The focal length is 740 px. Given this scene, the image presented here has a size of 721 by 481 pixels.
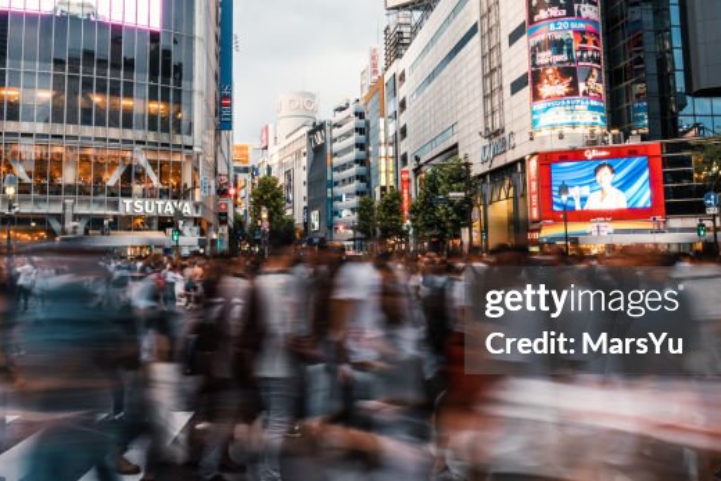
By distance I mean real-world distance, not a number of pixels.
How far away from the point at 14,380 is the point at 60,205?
49887 mm

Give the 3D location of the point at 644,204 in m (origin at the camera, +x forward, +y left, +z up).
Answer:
(53.41, -19.92, 2.70)

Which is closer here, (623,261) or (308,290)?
(308,290)

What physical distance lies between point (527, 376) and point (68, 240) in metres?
3.96

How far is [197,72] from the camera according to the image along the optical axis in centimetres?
5829

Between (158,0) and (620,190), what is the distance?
37.4m

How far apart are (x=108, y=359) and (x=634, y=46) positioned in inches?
2280

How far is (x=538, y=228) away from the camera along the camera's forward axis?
56784 mm

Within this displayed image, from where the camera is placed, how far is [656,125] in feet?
181

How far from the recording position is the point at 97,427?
5.36m

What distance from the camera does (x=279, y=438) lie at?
22.6ft

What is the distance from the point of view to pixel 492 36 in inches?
2589

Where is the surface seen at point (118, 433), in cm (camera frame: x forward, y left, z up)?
(608, 196, -153)

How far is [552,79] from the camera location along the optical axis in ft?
176

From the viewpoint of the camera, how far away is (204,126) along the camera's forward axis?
61.0 m

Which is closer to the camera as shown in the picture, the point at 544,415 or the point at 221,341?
the point at 544,415

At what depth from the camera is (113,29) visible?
5357cm

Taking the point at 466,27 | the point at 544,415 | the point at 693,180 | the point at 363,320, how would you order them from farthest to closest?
the point at 466,27
the point at 693,180
the point at 363,320
the point at 544,415

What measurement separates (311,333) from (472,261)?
5.18 metres

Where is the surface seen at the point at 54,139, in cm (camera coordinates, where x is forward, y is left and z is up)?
(5177, 2198, 729)

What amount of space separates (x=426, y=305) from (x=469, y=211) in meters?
63.7

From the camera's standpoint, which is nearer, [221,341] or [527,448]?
[527,448]

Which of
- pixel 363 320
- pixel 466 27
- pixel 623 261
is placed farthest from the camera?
pixel 466 27
